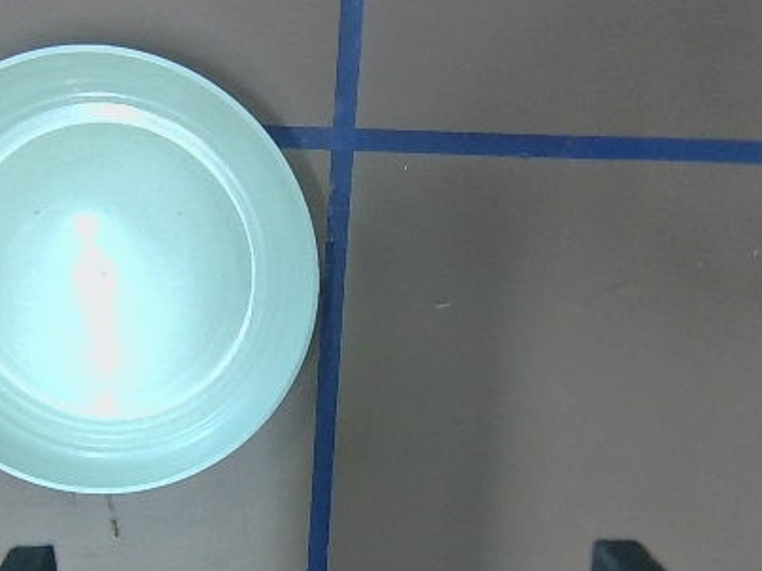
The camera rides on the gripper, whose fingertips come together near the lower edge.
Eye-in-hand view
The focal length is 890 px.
To line the gripper up with the pale mint-green plate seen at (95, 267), it should move 92 mm to the left and 25 mm up.
For the fingertips to be even with the pale mint-green plate, the arm must advance 255 mm.
